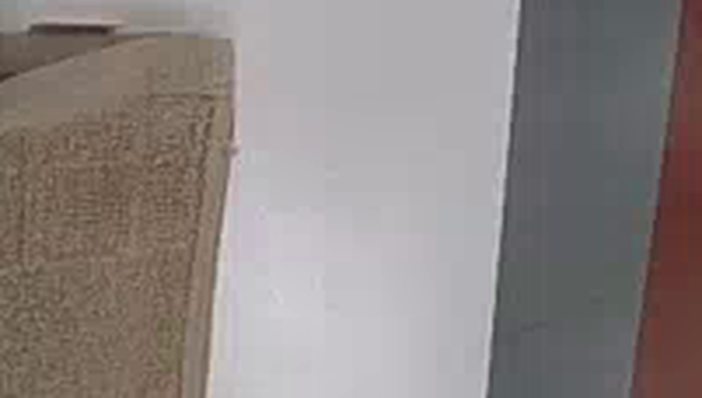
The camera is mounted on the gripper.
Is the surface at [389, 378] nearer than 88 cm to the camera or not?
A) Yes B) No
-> A
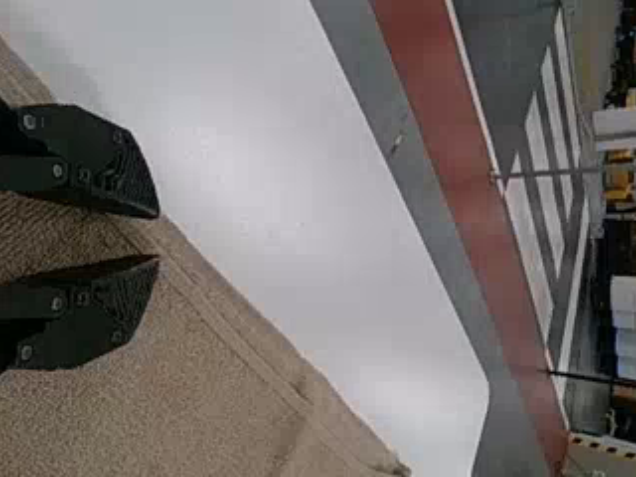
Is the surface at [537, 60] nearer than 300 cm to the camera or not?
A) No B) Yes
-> A
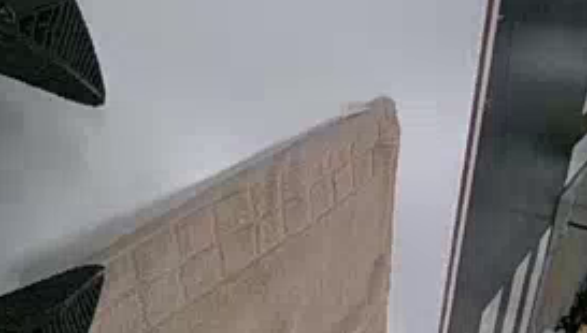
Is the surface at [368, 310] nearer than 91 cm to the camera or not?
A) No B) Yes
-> B
